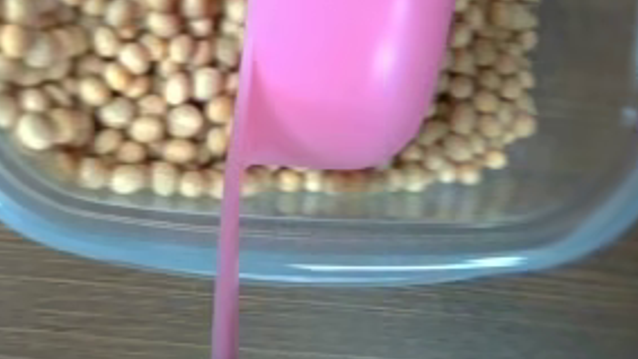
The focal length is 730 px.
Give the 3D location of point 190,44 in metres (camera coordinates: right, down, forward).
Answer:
(-0.026, -0.027, 0.142)

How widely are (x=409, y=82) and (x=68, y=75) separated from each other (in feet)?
0.208

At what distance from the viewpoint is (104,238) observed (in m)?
0.132

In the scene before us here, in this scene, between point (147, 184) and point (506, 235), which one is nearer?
point (147, 184)

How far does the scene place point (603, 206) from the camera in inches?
6.51

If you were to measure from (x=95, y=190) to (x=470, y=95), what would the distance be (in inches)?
4.04

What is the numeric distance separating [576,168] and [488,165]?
2.4cm

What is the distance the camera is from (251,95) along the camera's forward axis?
0.380 ft

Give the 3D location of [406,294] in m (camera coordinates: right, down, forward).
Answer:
(0.026, 0.036, 0.236)

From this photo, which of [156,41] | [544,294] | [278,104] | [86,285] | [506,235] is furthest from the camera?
[544,294]

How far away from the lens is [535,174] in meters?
0.184

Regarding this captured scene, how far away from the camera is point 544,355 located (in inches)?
10.00

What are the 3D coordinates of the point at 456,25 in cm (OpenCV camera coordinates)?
(3.4, -3.9, 18.6)

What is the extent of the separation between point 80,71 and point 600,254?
0.616 ft

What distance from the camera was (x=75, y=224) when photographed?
5.14 inches

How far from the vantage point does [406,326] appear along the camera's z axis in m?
0.237

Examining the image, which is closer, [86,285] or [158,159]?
[158,159]

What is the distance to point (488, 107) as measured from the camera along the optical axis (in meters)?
0.193

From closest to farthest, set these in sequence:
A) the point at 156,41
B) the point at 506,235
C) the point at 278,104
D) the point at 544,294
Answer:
1. the point at 278,104
2. the point at 156,41
3. the point at 506,235
4. the point at 544,294

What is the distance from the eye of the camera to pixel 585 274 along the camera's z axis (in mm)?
254

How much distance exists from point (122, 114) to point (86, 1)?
0.073 feet

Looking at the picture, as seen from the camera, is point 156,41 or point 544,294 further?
point 544,294
